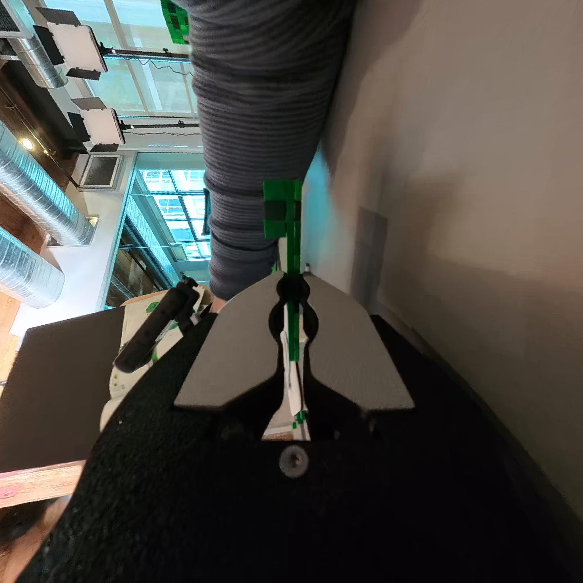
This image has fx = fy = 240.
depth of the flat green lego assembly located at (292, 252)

11.7 cm

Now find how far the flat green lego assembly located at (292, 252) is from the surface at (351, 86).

10.1 cm

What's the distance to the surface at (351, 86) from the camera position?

13.5 cm

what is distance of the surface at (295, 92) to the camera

13.8 cm

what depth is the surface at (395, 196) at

10.2 cm

